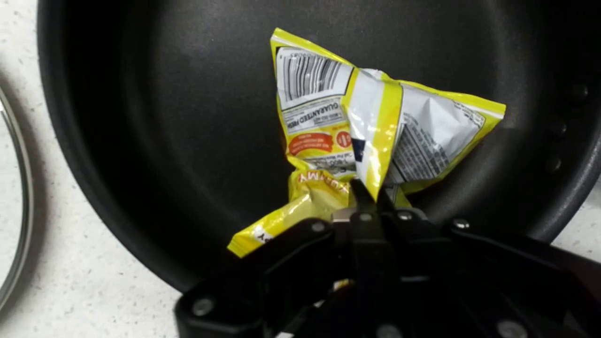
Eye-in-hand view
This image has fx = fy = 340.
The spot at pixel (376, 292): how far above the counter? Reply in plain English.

It's 151 mm up.

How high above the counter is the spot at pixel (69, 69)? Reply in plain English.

It's 53 mm up.

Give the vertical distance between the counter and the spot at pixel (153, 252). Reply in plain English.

It's 59 mm up.

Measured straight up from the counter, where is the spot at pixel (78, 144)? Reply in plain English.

Its height is 58 mm.

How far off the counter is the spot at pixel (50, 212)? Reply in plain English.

Its height is 0 mm.

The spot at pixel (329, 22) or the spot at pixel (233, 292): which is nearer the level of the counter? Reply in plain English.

The spot at pixel (329, 22) is lower.

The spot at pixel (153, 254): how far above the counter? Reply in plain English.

It's 60 mm up.

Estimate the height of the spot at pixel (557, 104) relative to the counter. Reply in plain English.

Its height is 28 mm.

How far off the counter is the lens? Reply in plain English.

It's 225 mm up.

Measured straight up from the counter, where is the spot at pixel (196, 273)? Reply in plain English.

Its height is 56 mm.

